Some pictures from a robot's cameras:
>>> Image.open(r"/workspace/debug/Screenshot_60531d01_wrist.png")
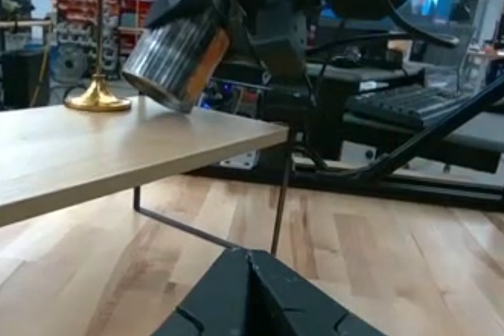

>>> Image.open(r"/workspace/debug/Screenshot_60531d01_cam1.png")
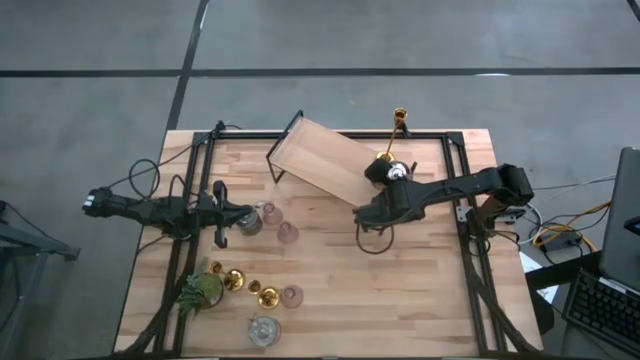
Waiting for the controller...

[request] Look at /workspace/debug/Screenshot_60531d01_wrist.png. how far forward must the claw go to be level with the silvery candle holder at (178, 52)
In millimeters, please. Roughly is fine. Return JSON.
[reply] {"answer_mm": 346}
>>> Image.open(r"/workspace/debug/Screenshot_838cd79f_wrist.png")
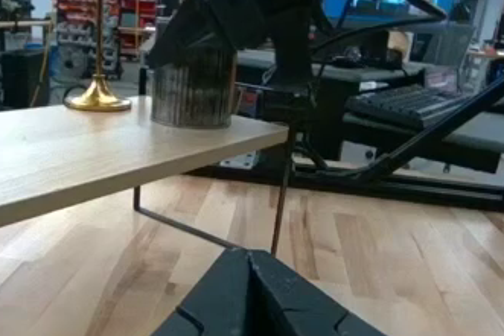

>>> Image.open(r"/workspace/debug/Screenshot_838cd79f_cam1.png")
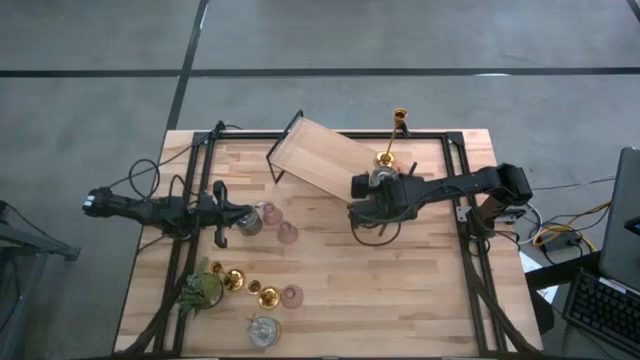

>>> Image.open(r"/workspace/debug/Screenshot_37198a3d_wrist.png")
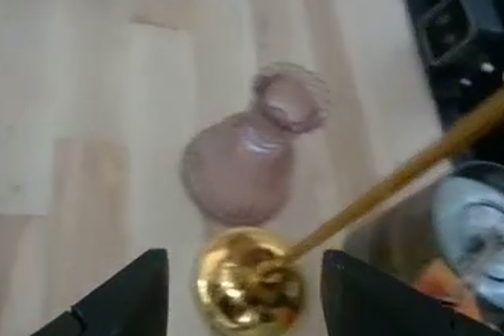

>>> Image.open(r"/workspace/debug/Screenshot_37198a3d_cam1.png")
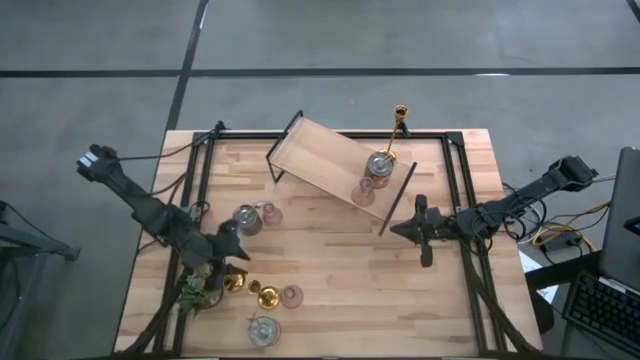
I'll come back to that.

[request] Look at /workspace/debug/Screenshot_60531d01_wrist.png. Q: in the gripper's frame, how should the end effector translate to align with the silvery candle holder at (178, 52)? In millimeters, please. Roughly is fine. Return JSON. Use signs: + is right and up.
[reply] {"right_mm": -32, "up_mm": 14}
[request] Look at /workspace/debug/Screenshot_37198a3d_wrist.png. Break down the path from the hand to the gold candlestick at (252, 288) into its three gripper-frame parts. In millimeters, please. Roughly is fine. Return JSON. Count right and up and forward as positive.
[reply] {"right_mm": 19, "up_mm": -103, "forward_mm": 156}
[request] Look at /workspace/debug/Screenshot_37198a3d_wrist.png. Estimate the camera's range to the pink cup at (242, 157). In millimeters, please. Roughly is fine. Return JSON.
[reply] {"answer_mm": 273}
